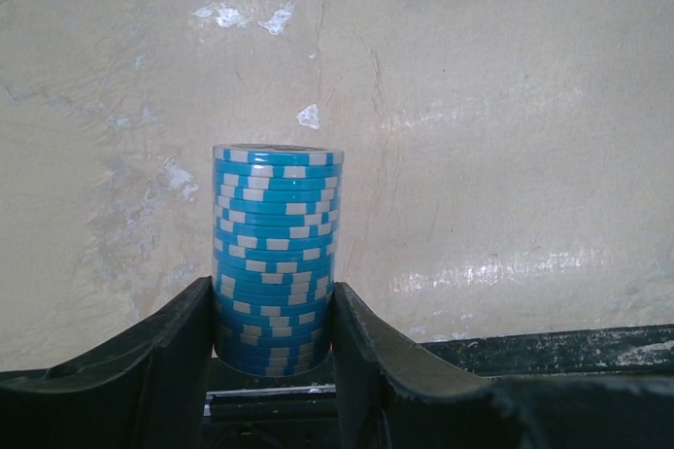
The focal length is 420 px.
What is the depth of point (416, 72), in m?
0.29
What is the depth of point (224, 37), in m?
0.30
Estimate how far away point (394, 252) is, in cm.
31.4
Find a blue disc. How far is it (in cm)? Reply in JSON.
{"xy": [228, 167], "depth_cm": 11.6}
